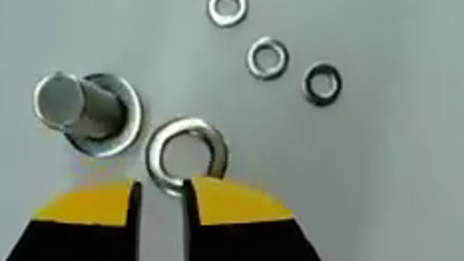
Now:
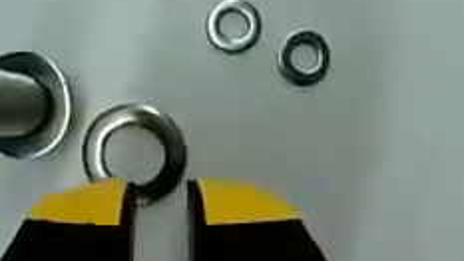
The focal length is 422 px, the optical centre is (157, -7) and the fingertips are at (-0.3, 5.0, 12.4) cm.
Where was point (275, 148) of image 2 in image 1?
[297, 156]
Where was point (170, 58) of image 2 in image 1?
[217, 82]
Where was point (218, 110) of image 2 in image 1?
[252, 123]
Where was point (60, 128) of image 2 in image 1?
[131, 133]
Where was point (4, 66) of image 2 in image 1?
[93, 83]
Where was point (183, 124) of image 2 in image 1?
[226, 135]
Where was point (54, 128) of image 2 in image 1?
[127, 133]
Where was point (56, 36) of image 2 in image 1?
[128, 63]
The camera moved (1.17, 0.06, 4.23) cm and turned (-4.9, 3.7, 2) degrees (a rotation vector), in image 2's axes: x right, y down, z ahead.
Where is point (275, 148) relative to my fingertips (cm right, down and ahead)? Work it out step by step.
Same point in image 1: (297, 156)
Lens distortion: too large to triangulate
Depth ≈ 13.7 cm
Right of the camera ≈ 4.2 cm
Down from the camera ≈ 5.4 cm
Offset = (right, down, depth) − fingertips = (4.2, 5.4, 13.7) − (-0.3, 5.0, 12.4) = (4.5, 0.4, 1.3) cm
Between the fingers? maybe
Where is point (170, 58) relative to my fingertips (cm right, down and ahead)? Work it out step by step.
Same point in image 1: (217, 82)
Lens distortion: too large to triangulate
Depth ≈ 14.9 cm
Right of the camera = (x − centre x) × depth ÷ focal length = (170 − 157) × 14.9 ÷ 422 = 0.5 cm
Down from the camera = (y − centre y) × depth ÷ focal length = (58 − (-7)) × 14.9 ÷ 422 = 2.3 cm
Offset = (right, down, depth) − fingertips = (0.5, 2.3, 14.9) − (-0.3, 5.0, 12.4) = (0.8, -2.7, 2.5) cm
Between the fingers? no
